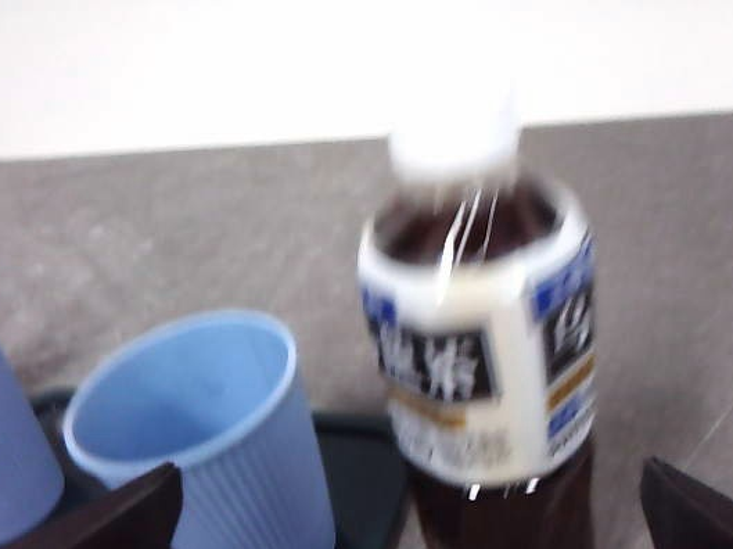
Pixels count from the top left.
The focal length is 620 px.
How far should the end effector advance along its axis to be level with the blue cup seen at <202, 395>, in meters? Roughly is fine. 0.13 m
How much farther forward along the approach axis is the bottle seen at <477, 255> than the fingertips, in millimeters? 35 mm
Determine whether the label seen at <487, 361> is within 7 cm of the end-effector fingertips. yes
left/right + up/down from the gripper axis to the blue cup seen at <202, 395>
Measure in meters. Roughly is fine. left by 0.09 m, then down by 0.05 m
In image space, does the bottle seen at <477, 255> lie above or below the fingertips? above
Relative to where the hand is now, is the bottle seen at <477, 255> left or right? right
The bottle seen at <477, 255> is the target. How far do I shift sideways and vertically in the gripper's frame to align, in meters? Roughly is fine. right by 0.01 m, then up by 0.04 m
